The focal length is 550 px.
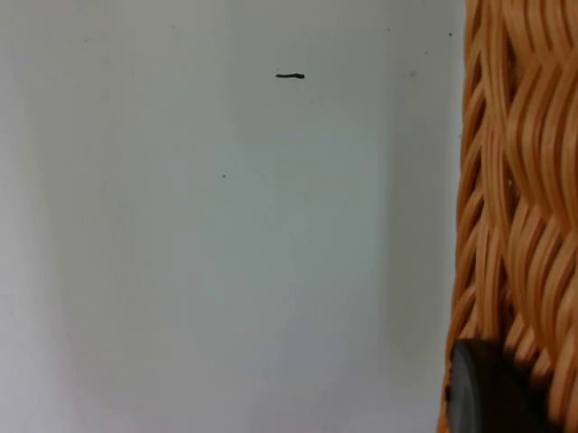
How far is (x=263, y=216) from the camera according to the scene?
0.276 metres

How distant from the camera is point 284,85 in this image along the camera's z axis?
0.263m

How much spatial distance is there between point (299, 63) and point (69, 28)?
10.0cm

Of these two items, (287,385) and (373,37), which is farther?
(287,385)

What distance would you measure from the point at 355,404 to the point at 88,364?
0.156 m

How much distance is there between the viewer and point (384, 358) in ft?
1.087

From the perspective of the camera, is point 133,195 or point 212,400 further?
point 212,400

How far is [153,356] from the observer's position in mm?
275

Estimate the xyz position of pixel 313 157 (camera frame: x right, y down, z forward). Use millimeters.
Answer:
(11, -35, 278)

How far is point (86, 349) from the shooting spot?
10.26 inches

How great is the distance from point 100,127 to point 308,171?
3.94 inches

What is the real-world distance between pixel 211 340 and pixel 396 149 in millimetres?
139

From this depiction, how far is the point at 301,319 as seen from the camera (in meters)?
0.302

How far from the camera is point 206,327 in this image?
281 mm

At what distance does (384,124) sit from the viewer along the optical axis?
28.8cm

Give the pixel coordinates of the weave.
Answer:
(519, 180)

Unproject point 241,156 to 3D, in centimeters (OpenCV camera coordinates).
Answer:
(-2.4, -3.3, 26.4)

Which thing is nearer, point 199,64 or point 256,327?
point 199,64
